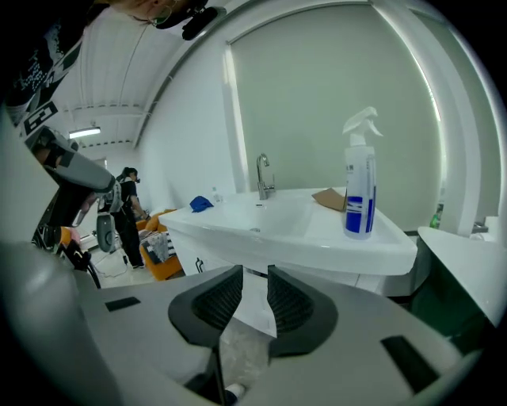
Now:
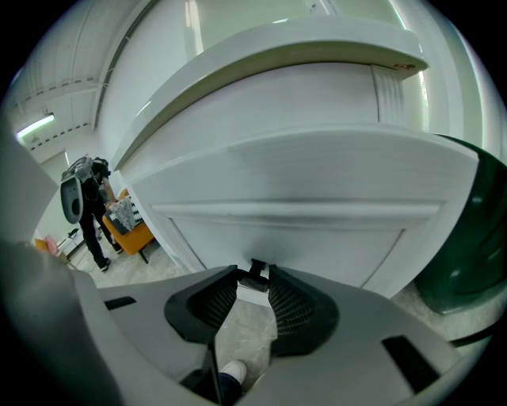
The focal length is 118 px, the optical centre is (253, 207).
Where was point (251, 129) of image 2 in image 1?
hidden
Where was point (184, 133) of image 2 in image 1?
[235, 254]
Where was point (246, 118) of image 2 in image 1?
hidden
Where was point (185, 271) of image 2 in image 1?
hidden
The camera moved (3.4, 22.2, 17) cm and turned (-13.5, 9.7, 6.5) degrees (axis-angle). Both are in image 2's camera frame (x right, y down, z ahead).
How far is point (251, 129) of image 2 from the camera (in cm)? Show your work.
Match in image 1: hidden, so can't triangulate
Depth ≈ 16.1 cm
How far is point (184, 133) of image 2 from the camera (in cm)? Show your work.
Match in image 1: (235, 254)
Lens distortion: too large to triangulate
Depth ≈ 19.9 cm
